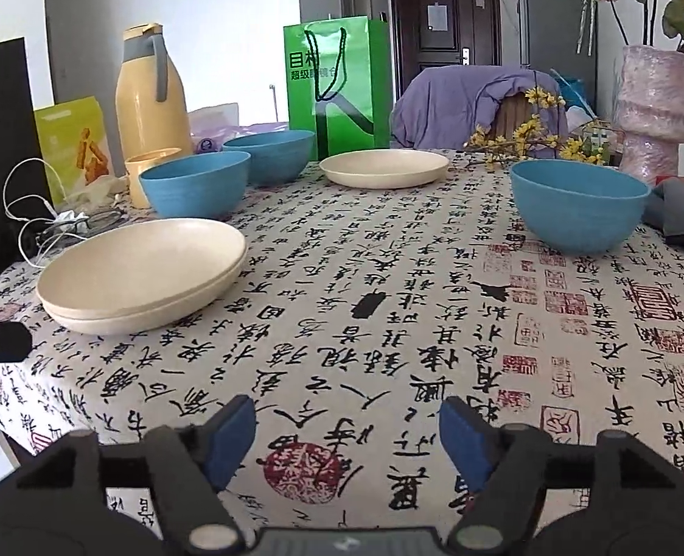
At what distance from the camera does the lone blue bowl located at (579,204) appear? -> 33.7 centimetres
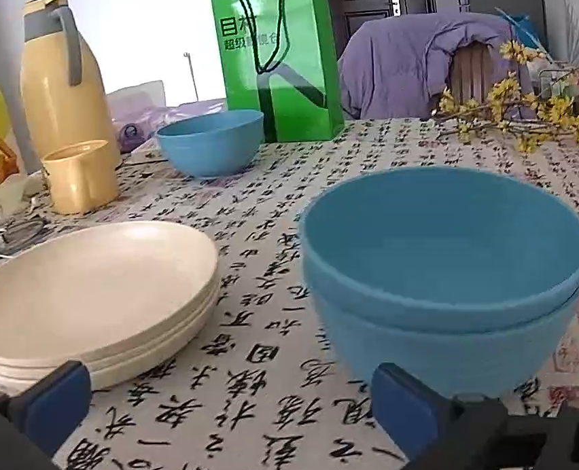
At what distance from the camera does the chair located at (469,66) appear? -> 120.7 centimetres
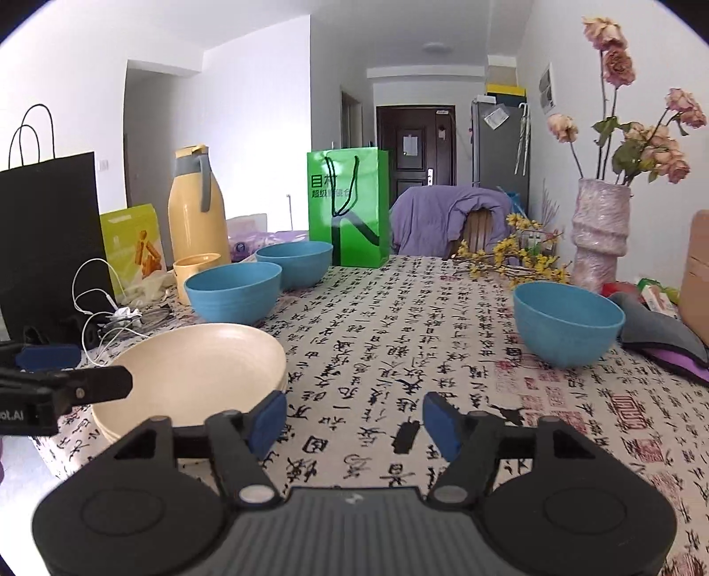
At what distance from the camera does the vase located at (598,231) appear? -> 48.9 centimetres
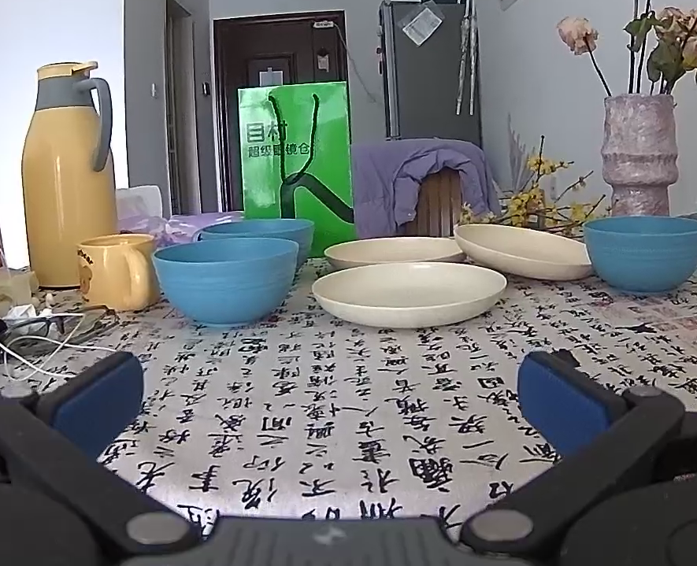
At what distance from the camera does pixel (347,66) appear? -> 480.9 centimetres
